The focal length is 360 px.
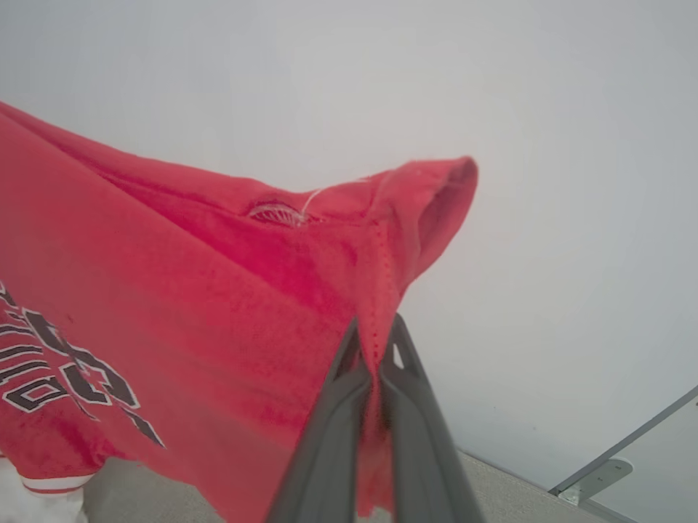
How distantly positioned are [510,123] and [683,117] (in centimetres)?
12.5

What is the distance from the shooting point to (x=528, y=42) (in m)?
0.257

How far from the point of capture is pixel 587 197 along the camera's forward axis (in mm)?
308

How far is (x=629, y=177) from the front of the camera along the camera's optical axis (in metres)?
0.288

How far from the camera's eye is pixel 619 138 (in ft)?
0.897

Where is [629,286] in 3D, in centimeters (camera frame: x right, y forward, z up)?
(28.5, 34.7, -2.6)

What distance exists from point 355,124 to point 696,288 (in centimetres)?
36.8

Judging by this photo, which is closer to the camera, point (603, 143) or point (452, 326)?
point (603, 143)

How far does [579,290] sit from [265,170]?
358mm

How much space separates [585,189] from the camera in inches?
12.00

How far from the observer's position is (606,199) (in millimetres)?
304

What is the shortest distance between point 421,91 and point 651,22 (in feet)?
0.545

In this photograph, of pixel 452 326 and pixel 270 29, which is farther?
pixel 452 326

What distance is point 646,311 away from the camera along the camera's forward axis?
0.356 metres

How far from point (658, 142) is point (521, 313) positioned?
21.4cm

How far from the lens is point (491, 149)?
0.310 metres

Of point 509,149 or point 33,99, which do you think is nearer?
point 509,149

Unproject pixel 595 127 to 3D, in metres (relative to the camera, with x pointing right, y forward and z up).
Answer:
(0.198, 0.275, 0.108)

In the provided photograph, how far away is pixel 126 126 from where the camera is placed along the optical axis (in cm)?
41.0

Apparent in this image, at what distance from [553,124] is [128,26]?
39.7cm

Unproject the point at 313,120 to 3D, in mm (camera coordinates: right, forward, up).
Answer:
(-33, 343, 134)
